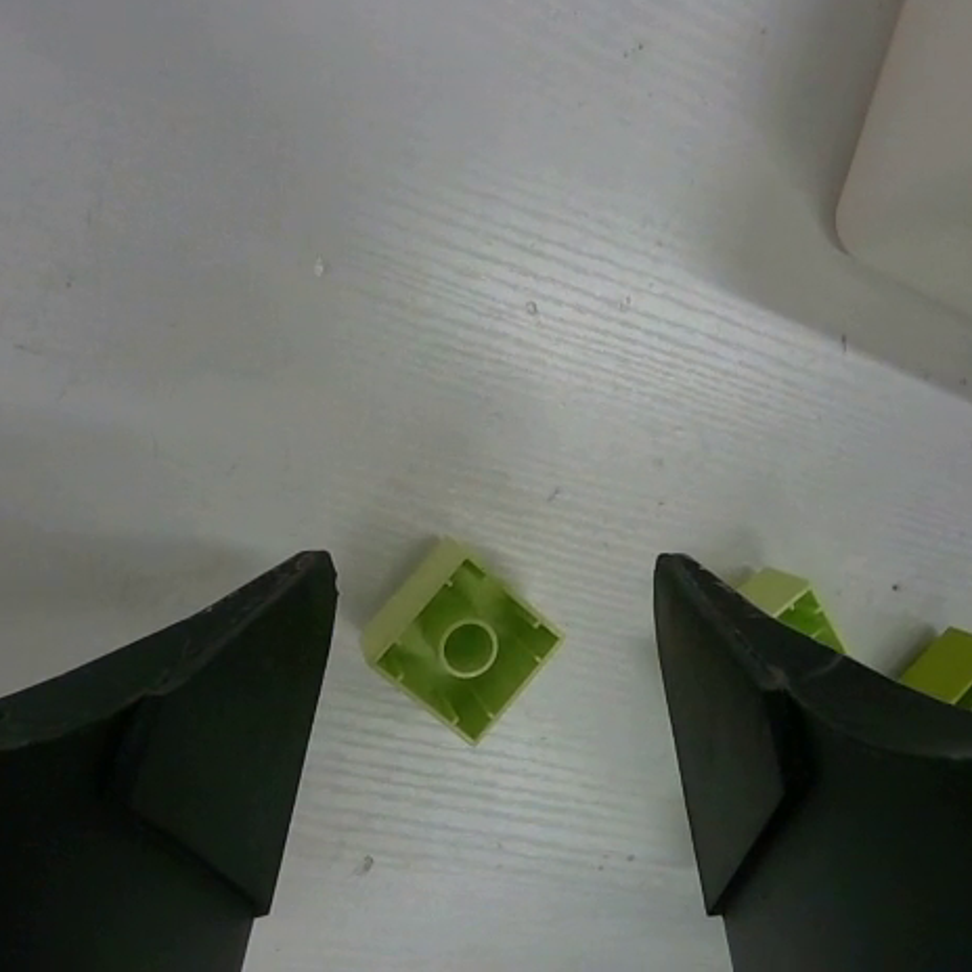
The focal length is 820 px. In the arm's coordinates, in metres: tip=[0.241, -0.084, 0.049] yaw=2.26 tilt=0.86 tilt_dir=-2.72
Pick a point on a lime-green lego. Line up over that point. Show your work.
Lime-green lego: at (455, 637)
Going straight down, the gripper lands at: (469, 547)
Offset right in the image ≈ -0.003 m
Offset up in the image ≈ -0.019 m
Image right, in the arm's axes = (cos(yaw), sin(yaw)) = (cos(2.26), sin(2.26)) = (-0.636, 0.772)
Image up, in the arm's axes = (-sin(yaw), cos(yaw)) = (-0.772, -0.636)
Move = offset right · image right + offset up · image up = -0.003 · (-0.636, 0.772) + (-0.019) · (-0.772, -0.636) = (0.017, 0.010) m
New position = tip + move = (0.241, -0.084) + (0.017, 0.010) = (0.258, -0.074) m
Length of the move = √(0.017² + 0.010²) = 0.01972 m
Lined up before the move (within 0.02 m)? 0.01972 < 0.02, so yes
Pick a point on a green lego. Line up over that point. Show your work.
Green lego: at (786, 595)
Going straight down, the gripper lands at: (469, 547)
Offset right in the image ≈ 0.079 m
Offset up in the image ≈ -0.016 m
Image right, in the arm's axes = (cos(yaw), sin(yaw)) = (cos(2.26), sin(2.26)) = (-0.636, 0.772)
Image up, in the arm's axes = (-sin(yaw), cos(yaw)) = (-0.772, -0.636)
Move = offset right · image right + offset up · image up = 0.079 · (-0.636, 0.772) + (-0.016) · (-0.772, -0.636) = (-0.038, 0.071) m
New position = tip + move = (0.241, -0.084) + (-0.038, 0.071) = (0.203, -0.013) m
Length of the move = √((-0.038)² + 0.071²) = 0.081 m
Lined up before the move (within 0.02 m)? 0.081 ≥ 0.02, so no
